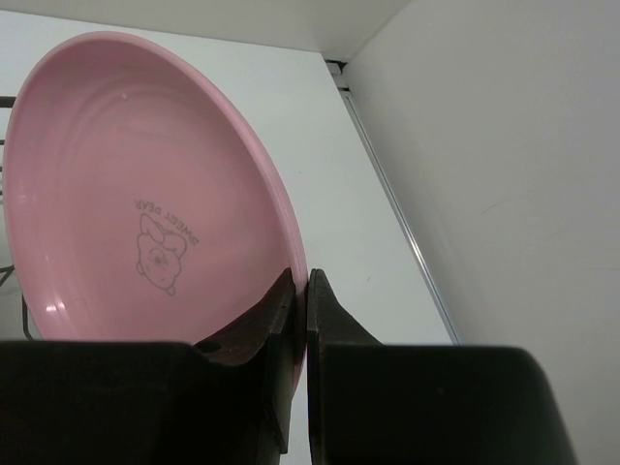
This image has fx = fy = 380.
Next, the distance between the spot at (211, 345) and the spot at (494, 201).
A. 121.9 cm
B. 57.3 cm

B.

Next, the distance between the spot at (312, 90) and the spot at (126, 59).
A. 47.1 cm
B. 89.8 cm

A.

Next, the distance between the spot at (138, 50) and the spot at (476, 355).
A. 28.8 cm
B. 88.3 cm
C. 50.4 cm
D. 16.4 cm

D.

